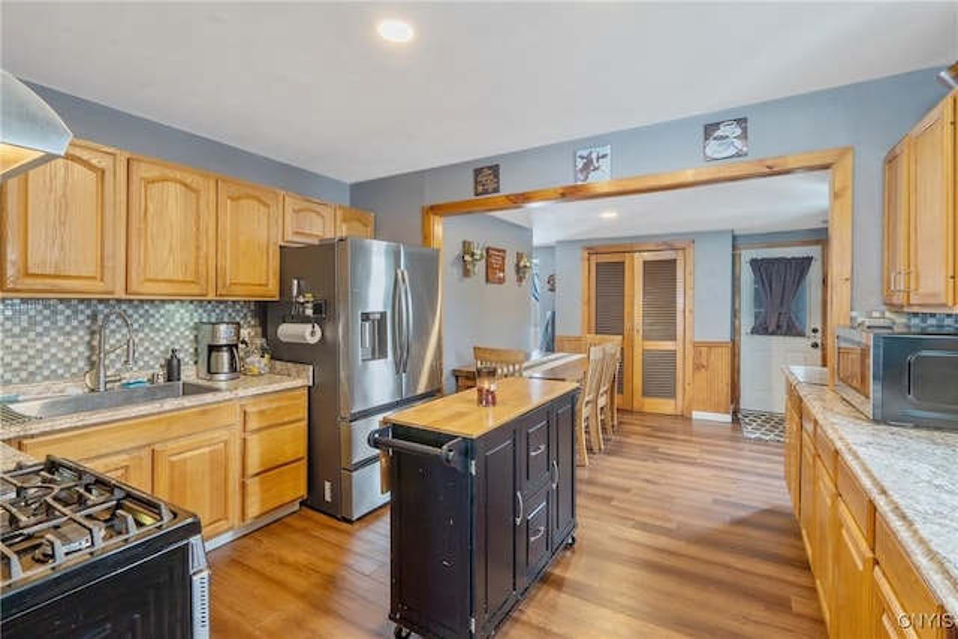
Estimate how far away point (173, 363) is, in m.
2.73
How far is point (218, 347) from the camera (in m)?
2.86
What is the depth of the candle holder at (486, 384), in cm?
209.4
